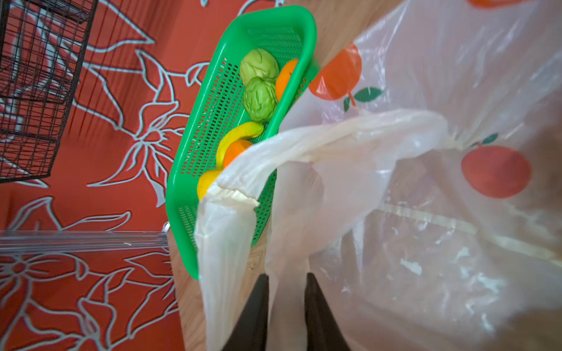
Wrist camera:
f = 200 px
### What's the spatial distance between the spot at pixel (188,122) and the spot at pixel (366,100) in metres? Leave out the unit.
0.370

### What's the spatial distance between the spot at pixel (373,322) and the spot at pixel (156,151) in metres? Leave out the unit.
0.558

### What's the spatial distance between the spot at pixel (518,306) and the spot at pixel (412,282) in metres? Leave out the unit.
0.069

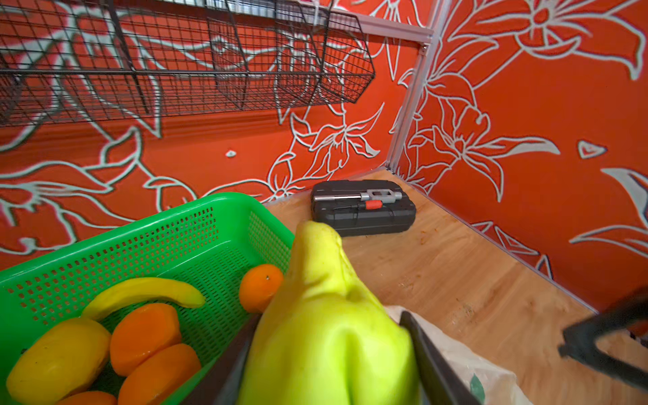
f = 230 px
### What's the spatial distance between the spot at pixel (122,187) and the spot at pixel (271,367) in metres? Leave out the unit.
0.497

### What's the spatial distance between the spot at pixel (245,168) and the spot at pixel (178,282) in metres? Leave out the unit.
0.261

### What's the spatial distance between the spot at pixel (336,45) and the spot at pixel (427,289) in metres? Leave out the unit.
0.525

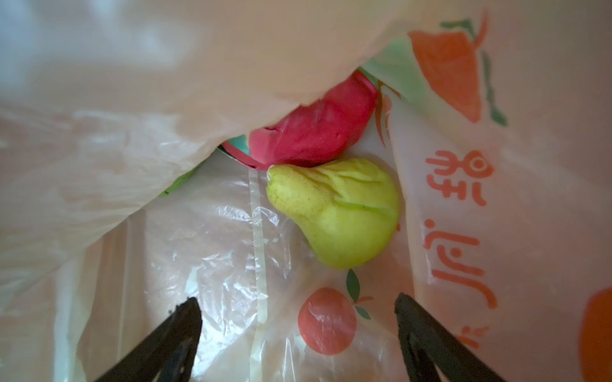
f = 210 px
### What's the spatial distance between the spot at pixel (155,325) and the spot at pixel (329,339) in metres? Leave out the unit.
0.133

### What's the spatial distance between the spot at pixel (404,334) and the spot at pixel (329,359) in metres? Leave out the unit.
0.095

### What's the spatial distance between the spot at pixel (319,310) and the spot at pixel (306,231) in metres? Leave out the unit.
0.070

